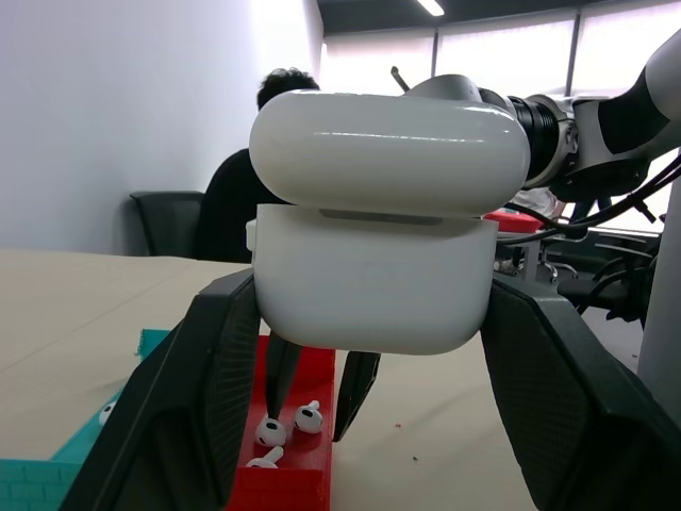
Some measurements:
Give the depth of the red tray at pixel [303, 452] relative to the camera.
240 millimetres
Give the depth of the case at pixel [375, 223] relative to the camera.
84 millimetres
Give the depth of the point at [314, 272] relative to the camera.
85 millimetres
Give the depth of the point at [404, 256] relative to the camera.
84 millimetres
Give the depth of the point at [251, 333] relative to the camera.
87 millimetres
